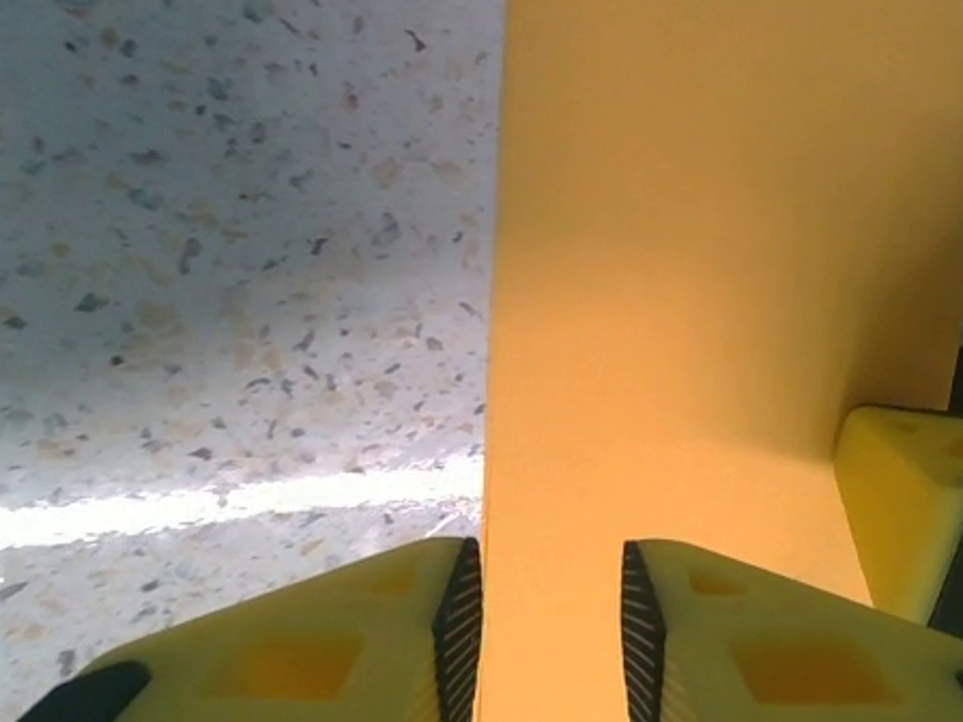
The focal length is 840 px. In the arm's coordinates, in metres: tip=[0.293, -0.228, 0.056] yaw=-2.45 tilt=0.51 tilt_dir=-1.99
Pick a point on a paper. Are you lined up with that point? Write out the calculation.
Paper: at (755, 233)
Spot straight below the gripper: (421, 421)
Error right in the image ≈ 0.061 m
Error up in the image ≈ 0.026 m
Image right, in the arm's axes = (cos(yaw), sin(yaw)) = (cos(-2.45), sin(-2.45)) = (-0.770, -0.638)
Image up, in the arm's axes = (-sin(yaw), cos(yaw)) = (0.638, -0.770)
Move = error right * image right + error up * image up = 0.061 * (-0.770, -0.638) + 0.026 * (0.638, -0.770) = (-0.030, -0.059) m
Target = tip + move = (0.293, -0.228) + (-0.030, -0.059) = (0.263, -0.287) m
Distance to move = sqrt((-0.030)^2 + (-0.059)^2) = 0.066 m
Lined up (within 0.02 m)? 0.066 >= 0.02, so no
